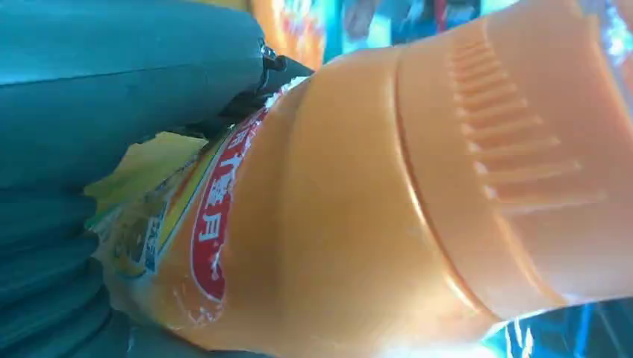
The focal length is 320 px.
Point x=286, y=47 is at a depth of 17.2 in.
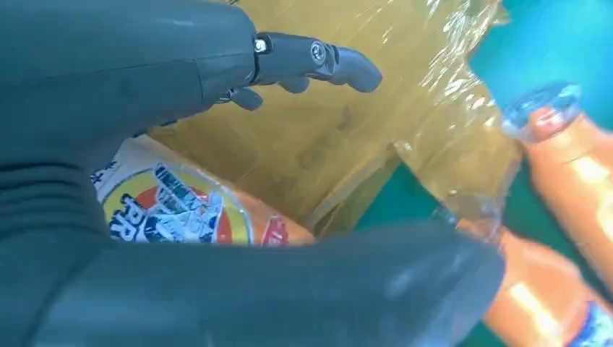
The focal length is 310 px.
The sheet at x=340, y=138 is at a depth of 8.7 in.
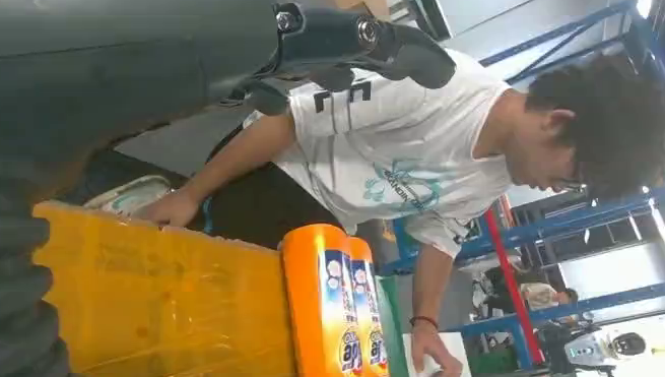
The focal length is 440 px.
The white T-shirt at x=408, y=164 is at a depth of 29.1 in.
